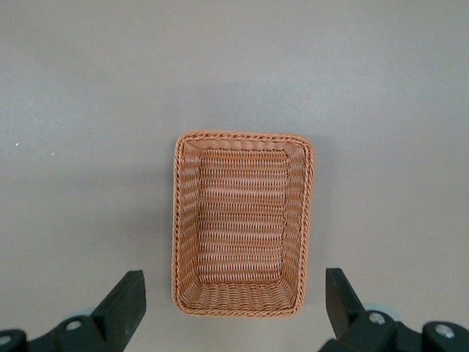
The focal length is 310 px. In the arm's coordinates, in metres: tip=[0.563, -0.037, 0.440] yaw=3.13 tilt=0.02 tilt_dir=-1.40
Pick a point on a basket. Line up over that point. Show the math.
Basket: at (244, 183)
Going straight down, the gripper lands at: (249, 173)
Offset right in the image: about -0.010 m
Offset up in the image: about -0.019 m
Image right, in the arm's axes = (cos(yaw), sin(yaw)) = (cos(3.13), sin(3.13)) = (-1.000, 0.012)
Image up, in the arm's axes = (-sin(yaw), cos(yaw)) = (-0.012, -1.000)
Move = offset right * image right + offset up * image up = -0.010 * (-1.000, 0.012) + (-0.019) * (-0.012, -1.000) = (0.010, 0.019) m
New position = tip + move = (0.563, -0.037) + (0.010, 0.019) = (0.573, -0.018) m
Distance to move = sqrt(0.010^2 + 0.019^2) = 0.021 m
Lined up before moving (within 0.02 m)? 0.021 >= 0.02, so no
